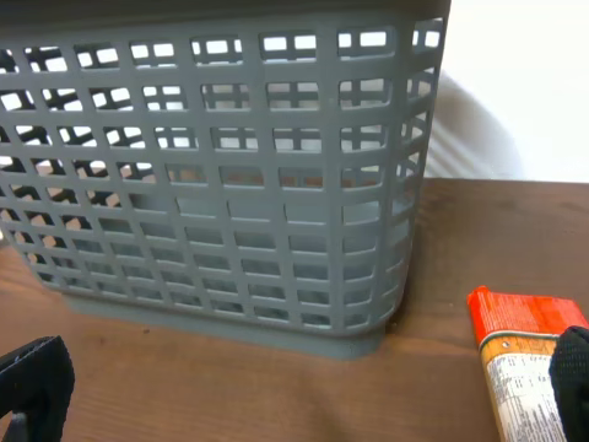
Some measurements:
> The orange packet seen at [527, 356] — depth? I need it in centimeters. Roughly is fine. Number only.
26
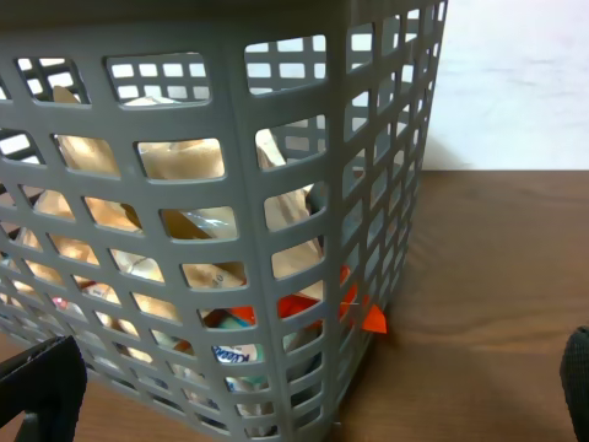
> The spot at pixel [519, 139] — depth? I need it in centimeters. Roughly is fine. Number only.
54
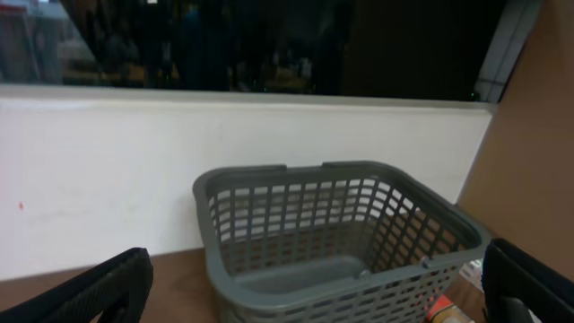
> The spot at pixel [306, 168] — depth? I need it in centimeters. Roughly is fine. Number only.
58
